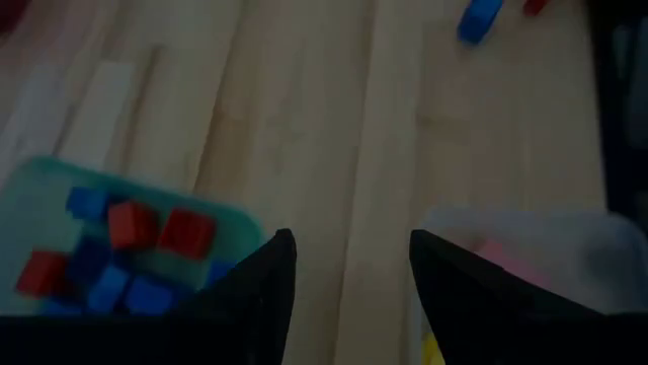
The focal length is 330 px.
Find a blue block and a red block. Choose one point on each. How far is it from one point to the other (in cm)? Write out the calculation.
Blue block: pixel (480, 14), depth ≈ 27.6 cm
Red block: pixel (189, 228), depth ≈ 25.1 cm
Gap in the image plane ≈ 29.6 cm
Depth gap = 27.6 − 25.1 = 2.5 cm
Total distance = √(gap in the image plane² + depth gap²) = √(29.6² + 2.5²) = 29.7 cm
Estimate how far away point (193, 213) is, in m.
0.255
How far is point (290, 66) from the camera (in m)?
0.311
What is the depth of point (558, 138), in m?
0.274
